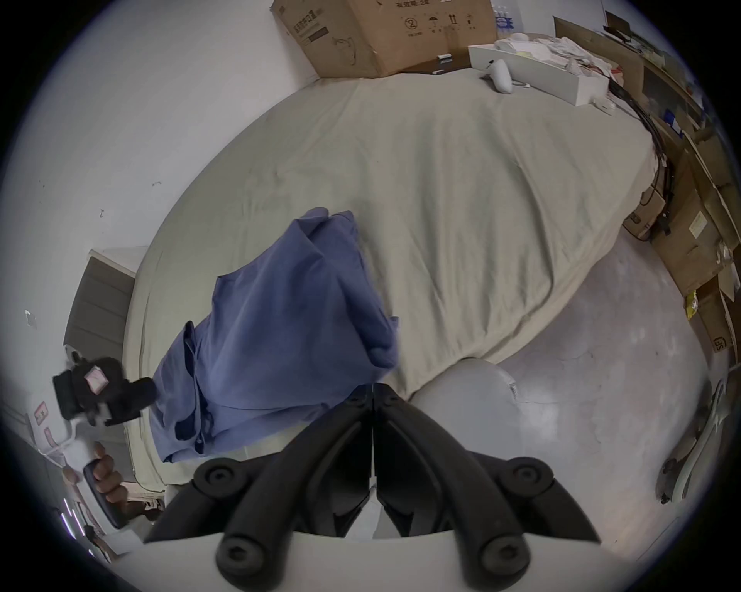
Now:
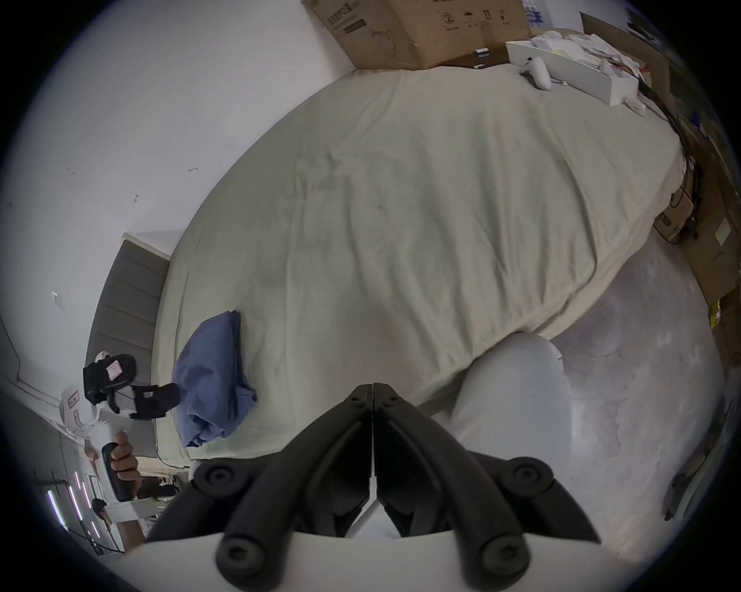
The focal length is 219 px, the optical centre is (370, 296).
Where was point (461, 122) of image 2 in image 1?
[409, 131]
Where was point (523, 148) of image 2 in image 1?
[473, 156]
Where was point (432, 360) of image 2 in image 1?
hidden
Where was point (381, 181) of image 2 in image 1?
[320, 200]
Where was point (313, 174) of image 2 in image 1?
[260, 192]
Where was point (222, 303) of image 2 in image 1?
[177, 328]
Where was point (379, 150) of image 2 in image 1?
[322, 166]
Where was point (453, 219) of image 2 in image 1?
[388, 241]
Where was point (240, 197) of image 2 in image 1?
[196, 215]
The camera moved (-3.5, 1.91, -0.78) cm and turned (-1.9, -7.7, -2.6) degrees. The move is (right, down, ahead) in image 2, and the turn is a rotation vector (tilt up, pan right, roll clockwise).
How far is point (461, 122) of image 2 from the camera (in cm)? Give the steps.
In image 1: (409, 131)
Lens distortion: too large to triangulate
Estimated depth ≈ 22.4 cm
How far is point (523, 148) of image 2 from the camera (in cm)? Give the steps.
In image 1: (473, 156)
Lens distortion: too large to triangulate
Estimated depth ≈ 17.0 cm
